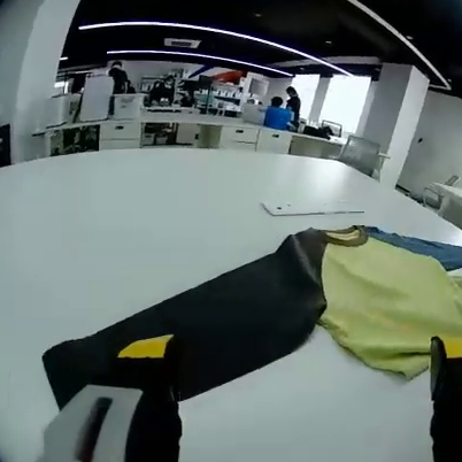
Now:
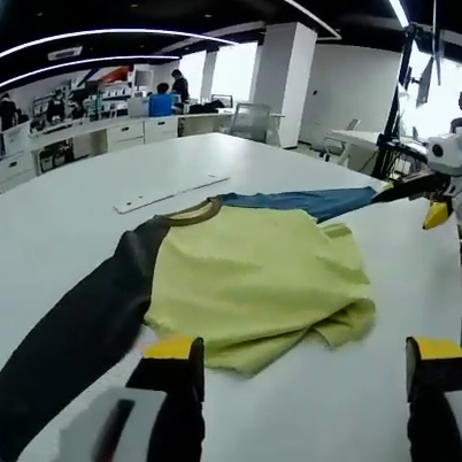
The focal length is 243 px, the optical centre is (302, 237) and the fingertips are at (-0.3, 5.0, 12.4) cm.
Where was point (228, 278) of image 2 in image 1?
[385, 300]
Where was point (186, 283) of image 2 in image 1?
[354, 296]
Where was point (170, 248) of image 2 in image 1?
[333, 262]
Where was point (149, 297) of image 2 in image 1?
[325, 301]
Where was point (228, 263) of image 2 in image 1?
[383, 287]
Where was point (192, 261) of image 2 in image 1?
[353, 278]
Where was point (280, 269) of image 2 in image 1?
[424, 302]
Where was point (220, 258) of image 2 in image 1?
[375, 281]
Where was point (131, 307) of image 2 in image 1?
[312, 306]
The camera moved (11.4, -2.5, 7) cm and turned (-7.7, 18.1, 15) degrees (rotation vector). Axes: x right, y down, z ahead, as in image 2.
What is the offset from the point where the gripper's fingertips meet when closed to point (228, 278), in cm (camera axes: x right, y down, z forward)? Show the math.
Match in image 1: (385, 300)
Lens distortion: too large to triangulate
Depth by eye ≈ 26.7 cm
Right of the camera ≈ -8.5 cm
Down from the camera ≈ 4.7 cm
Offset = (right, down, depth) - fingertips = (-8.5, 4.7, 26.7) - (-0.3, 5.0, 12.4) = (-8.2, -0.3, 14.3) cm
Is that point where the fingertips would close? no
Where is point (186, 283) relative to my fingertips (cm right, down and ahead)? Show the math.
Match in image 1: (354, 296)
Lens distortion: too large to triangulate
Depth by eye ≈ 24.8 cm
Right of the camera ≈ -13.0 cm
Down from the camera ≈ 5.2 cm
Offset = (right, down, depth) - fingertips = (-13.0, 5.2, 24.8) - (-0.3, 5.0, 12.4) = (-12.7, 0.2, 12.4) cm
Is that point where the fingertips would close? no
